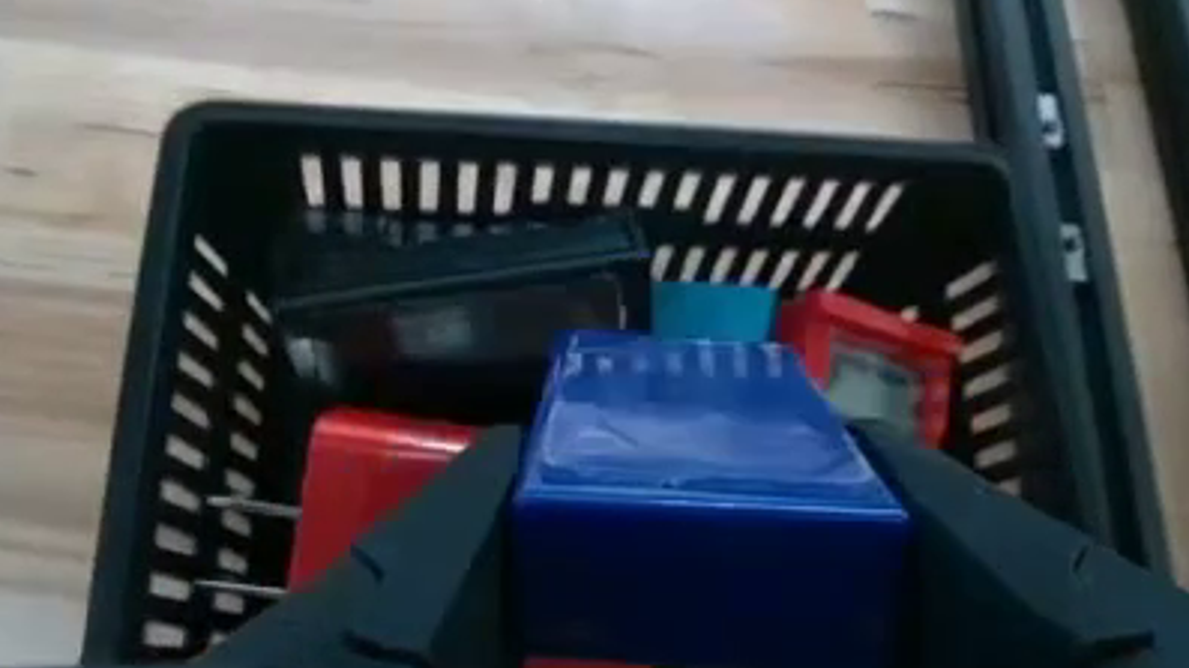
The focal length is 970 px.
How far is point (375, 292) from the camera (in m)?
0.164
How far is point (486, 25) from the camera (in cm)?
24.8
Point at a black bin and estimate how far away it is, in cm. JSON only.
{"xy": [873, 220], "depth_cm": 19.6}
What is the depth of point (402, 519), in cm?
7.9
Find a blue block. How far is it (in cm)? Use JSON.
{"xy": [705, 516], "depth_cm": 8.3}
